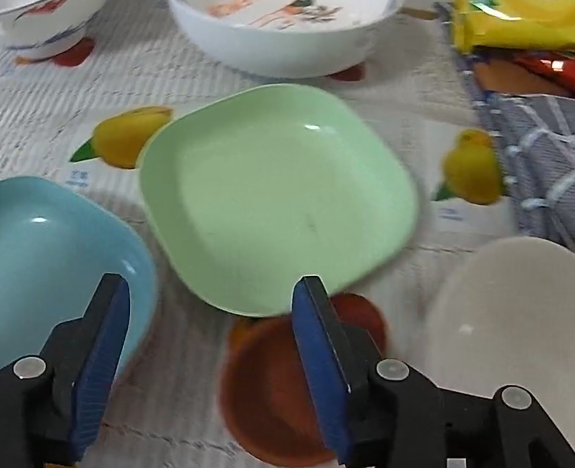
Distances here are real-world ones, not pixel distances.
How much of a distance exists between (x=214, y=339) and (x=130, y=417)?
0.195ft

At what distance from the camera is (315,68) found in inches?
11.40

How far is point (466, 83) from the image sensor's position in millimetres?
343

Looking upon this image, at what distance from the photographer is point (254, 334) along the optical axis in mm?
191

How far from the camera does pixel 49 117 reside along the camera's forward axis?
11.31 inches

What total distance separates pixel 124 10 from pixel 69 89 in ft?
0.433

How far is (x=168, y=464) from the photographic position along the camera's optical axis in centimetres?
18.2

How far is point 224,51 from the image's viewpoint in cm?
28.2

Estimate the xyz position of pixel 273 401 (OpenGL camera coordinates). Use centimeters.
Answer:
(-0.4, -7.9, -19.5)

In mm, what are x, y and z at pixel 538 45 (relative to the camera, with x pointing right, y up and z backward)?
(232, 154, -314)

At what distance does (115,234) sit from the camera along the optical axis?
20.7cm

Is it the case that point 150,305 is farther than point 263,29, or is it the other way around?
point 263,29

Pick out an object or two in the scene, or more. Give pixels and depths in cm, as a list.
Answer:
- blue square plate (20, 274): 21.0 cm
- white bowl (530, 345): 21.7 cm
- small brown dish (273, 387): 19.6 cm
- green square plate (277, 190): 26.8 cm

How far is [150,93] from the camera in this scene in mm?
307

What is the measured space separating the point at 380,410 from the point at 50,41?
0.364 metres

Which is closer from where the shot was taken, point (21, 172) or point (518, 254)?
point (518, 254)

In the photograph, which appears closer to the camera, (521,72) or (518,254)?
(518,254)
